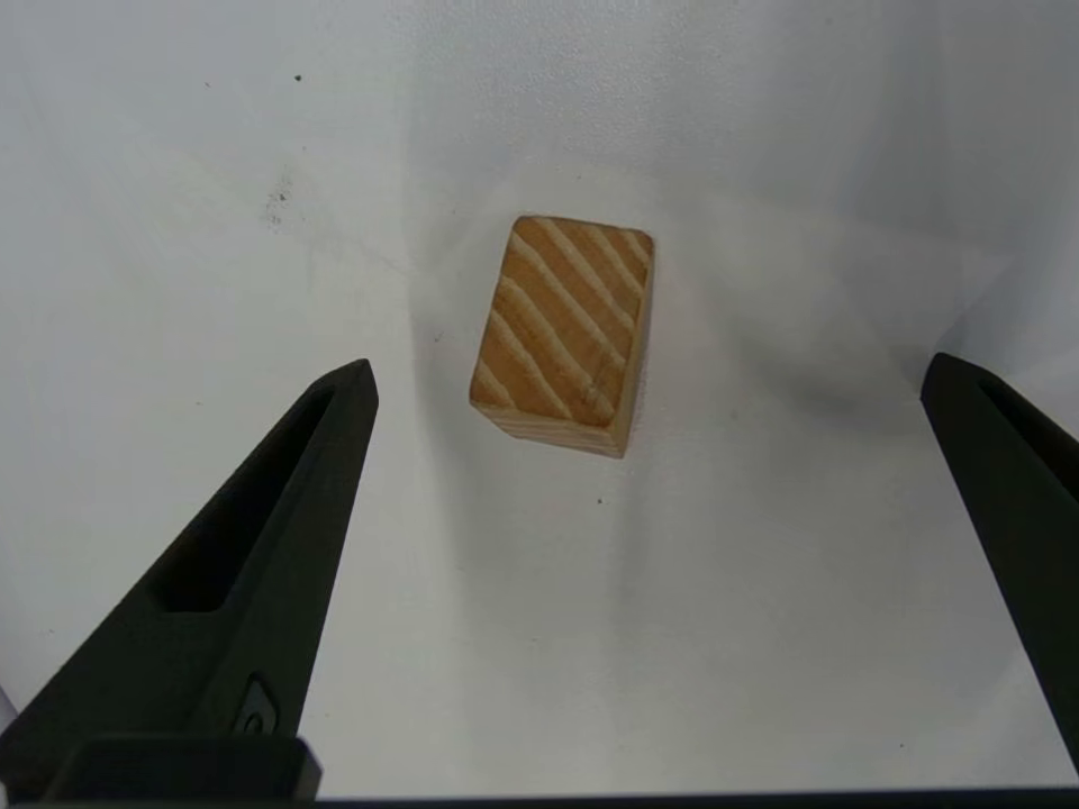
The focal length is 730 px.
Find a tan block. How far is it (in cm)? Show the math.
Pixel: (562, 346)
Edge pixels: (488, 318), (642, 346)
Span in pixels = √((642 - 488)² + (346 - 318)²) = 157 px
Real span ≈ 2.6 cm
Depth = focal length × real span / span in pixels = 730 × 2.6 / 157 = 12.1 cm
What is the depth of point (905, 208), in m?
0.11
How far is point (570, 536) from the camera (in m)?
0.16
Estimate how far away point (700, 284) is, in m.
0.12
